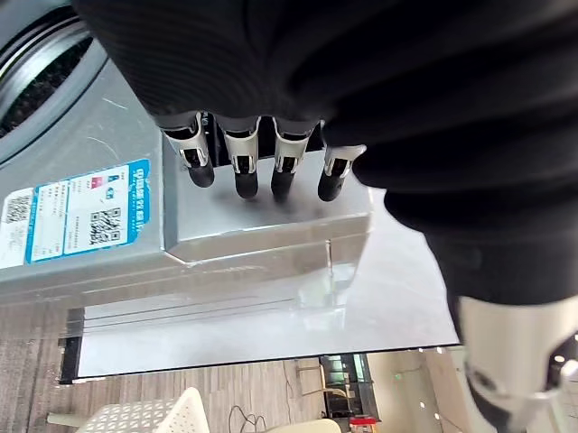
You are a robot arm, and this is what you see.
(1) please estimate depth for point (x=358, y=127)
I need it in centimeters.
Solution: Approximately 6.5 cm.
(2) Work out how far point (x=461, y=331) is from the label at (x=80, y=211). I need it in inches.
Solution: Approximately 9.2 in.
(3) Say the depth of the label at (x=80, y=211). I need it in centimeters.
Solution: Approximately 18.7 cm.
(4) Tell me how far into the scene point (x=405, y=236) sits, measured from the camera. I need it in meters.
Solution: Approximately 0.673 m.
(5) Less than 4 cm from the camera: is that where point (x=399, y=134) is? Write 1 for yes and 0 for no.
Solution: 0
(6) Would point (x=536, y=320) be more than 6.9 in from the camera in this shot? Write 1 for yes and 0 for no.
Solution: 0
